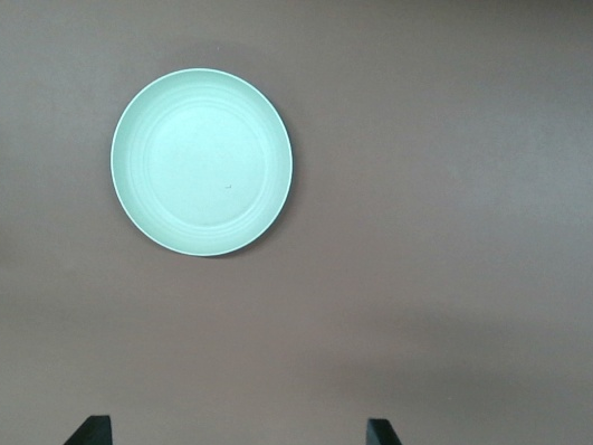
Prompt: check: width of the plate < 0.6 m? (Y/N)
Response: Y

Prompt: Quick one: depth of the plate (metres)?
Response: 0.556 m

